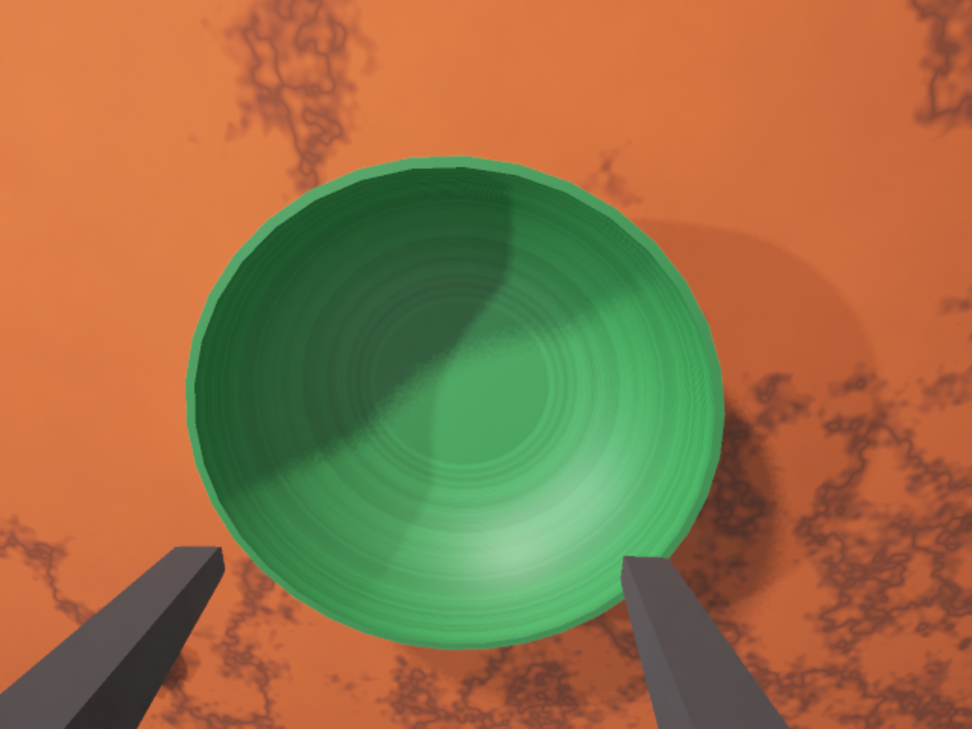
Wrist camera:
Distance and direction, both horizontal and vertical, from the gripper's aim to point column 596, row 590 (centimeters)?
Translate 5 centimeters to the right and 9 centimeters down.
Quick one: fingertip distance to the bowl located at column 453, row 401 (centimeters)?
Something like 14 centimeters.
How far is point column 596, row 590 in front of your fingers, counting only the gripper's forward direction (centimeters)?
Looks like 9 centimeters.
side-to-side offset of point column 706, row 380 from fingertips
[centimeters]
Roughly 8 centimeters to the right for point column 706, row 380.
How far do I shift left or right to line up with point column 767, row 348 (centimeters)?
Maybe 12 centimeters to the right.
